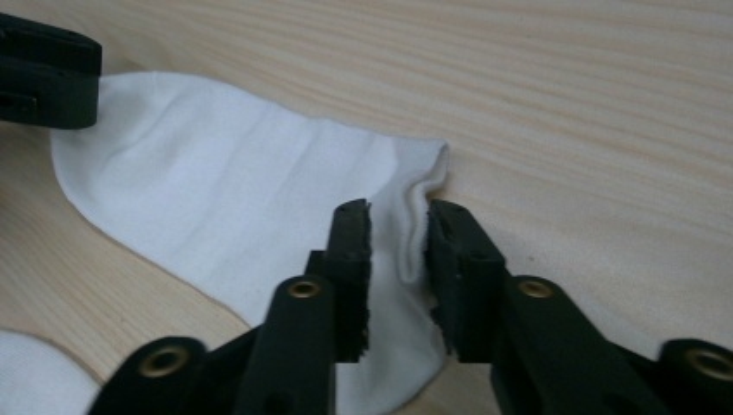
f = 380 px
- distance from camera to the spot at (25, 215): 0.168 m
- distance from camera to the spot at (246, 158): 0.157 m
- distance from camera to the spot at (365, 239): 0.080 m
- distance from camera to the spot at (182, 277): 0.139 m
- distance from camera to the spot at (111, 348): 0.132 m
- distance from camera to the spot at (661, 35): 0.146 m
